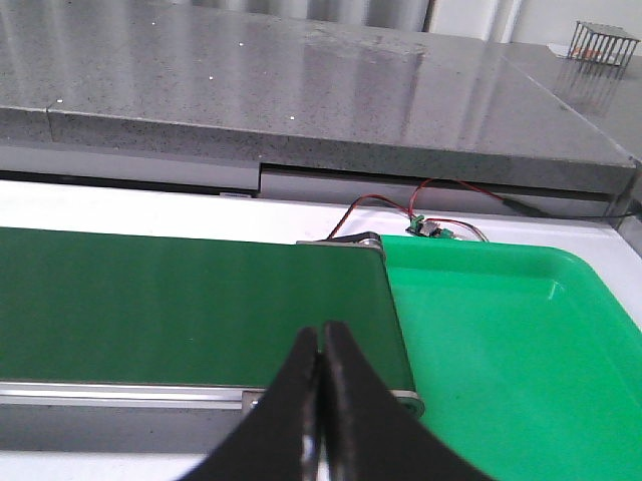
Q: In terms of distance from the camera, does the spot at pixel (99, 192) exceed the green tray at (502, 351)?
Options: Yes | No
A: Yes
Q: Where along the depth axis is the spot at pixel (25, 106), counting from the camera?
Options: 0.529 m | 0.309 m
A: 0.529 m
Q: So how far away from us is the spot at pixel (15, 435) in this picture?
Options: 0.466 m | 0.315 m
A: 0.315 m
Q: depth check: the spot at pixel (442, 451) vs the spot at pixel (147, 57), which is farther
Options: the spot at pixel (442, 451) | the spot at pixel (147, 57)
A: the spot at pixel (147, 57)
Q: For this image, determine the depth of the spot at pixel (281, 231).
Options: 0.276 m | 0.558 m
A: 0.558 m
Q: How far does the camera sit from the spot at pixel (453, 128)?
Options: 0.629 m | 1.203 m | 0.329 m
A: 0.629 m
